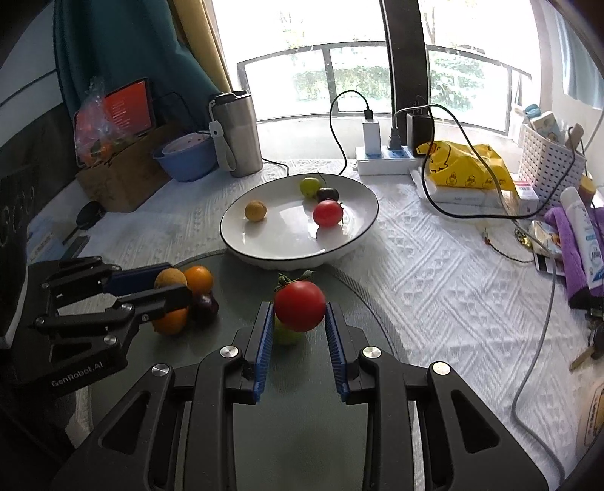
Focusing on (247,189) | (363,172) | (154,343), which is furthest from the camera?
(247,189)

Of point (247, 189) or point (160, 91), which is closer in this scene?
point (247, 189)

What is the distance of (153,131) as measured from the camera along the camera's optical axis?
16.26 inches

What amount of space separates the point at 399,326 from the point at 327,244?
0.11 metres

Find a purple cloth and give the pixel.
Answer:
[569,234]

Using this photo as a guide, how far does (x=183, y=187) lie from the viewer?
1.443 ft

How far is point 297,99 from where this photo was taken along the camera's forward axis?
165.9cm

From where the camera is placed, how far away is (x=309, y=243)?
0.24 meters

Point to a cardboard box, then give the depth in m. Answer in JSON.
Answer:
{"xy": [125, 177], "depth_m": 0.369}

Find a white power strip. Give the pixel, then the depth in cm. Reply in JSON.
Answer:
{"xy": [384, 161], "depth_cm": 32.8}

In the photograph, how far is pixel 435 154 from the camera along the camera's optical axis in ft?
0.84

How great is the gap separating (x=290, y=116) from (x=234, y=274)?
6.315 ft

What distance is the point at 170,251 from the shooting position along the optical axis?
28.7 cm

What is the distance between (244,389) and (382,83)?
194.4 centimetres

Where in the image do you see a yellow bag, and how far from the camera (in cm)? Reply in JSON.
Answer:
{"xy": [468, 166], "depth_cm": 22.0}

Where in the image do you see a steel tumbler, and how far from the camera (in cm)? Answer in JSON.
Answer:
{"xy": [237, 134], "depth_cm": 36.5}

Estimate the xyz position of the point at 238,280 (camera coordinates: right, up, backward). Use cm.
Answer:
(-6.1, -3.4, -22.6)

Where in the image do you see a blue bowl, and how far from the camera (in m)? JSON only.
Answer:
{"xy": [185, 156], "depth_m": 0.396}

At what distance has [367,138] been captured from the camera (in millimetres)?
332

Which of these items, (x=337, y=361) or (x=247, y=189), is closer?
(x=337, y=361)

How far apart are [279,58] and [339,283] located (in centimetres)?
196.0

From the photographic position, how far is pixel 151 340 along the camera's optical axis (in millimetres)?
182

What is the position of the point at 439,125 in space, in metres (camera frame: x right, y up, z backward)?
(1.026, 0.884, -1.297)
